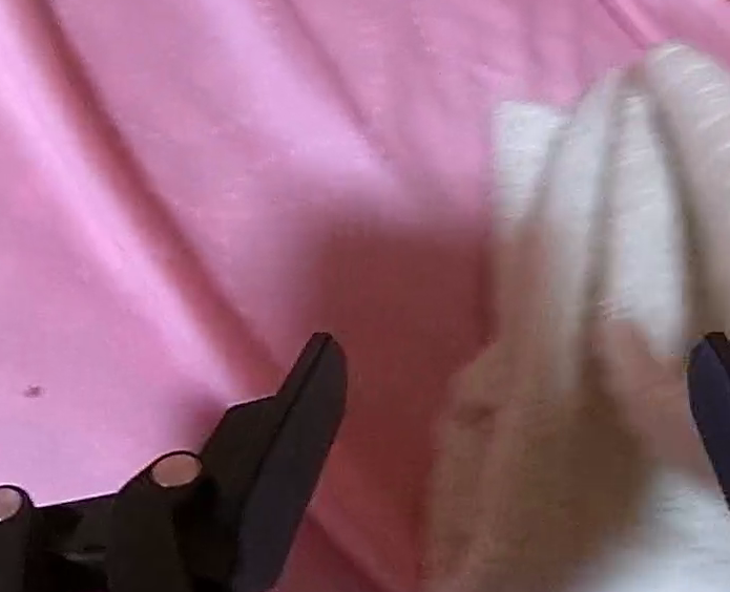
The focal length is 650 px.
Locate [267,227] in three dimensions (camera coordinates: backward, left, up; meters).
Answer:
(-0.198, 0.030, 0.020)

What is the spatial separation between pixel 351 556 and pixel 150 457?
55 millimetres

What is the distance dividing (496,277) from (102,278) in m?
0.13

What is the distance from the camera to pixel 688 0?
40.4 centimetres

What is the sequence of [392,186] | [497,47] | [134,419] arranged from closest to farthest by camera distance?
[134,419]
[392,186]
[497,47]

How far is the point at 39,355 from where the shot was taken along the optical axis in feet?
0.51

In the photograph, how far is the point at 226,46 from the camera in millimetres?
225

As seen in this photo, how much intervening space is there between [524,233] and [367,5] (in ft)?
0.42

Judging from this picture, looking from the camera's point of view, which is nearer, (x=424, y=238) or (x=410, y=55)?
(x=424, y=238)

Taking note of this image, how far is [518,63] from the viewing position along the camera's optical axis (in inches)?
11.10

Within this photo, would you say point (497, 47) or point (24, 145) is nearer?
point (24, 145)

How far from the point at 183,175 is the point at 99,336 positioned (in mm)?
60

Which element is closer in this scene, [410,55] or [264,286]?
[264,286]

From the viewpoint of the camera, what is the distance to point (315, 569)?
0.15 m

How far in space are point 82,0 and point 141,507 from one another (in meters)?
0.20

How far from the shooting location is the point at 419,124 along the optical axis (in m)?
0.24

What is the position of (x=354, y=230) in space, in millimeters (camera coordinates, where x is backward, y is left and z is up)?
(-210, 3, 21)

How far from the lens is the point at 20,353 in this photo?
0.500 feet

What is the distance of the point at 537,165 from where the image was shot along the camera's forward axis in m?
0.24

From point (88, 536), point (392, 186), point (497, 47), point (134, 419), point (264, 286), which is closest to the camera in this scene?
point (88, 536)

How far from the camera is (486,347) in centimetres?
19.8

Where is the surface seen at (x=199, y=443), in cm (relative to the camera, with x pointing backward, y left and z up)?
(-15.8, 4.3, -3.8)
